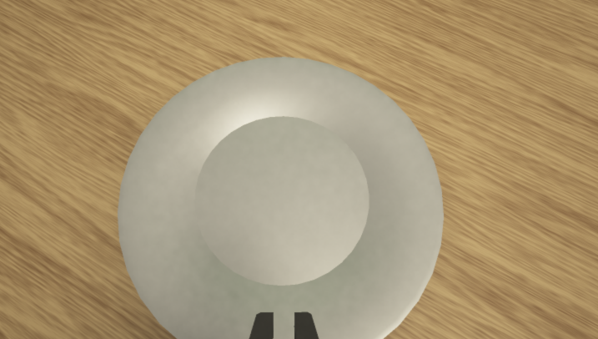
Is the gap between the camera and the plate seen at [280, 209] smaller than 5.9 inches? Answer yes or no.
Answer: no
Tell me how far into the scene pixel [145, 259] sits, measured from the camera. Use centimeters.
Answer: 18.8 centimeters
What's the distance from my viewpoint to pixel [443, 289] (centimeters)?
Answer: 20.4 centimeters
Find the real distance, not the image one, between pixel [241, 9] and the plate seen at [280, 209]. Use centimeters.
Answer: 17.2 centimeters
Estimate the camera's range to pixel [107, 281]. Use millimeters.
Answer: 196 millimeters
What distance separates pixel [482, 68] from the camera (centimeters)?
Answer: 26.2 centimeters
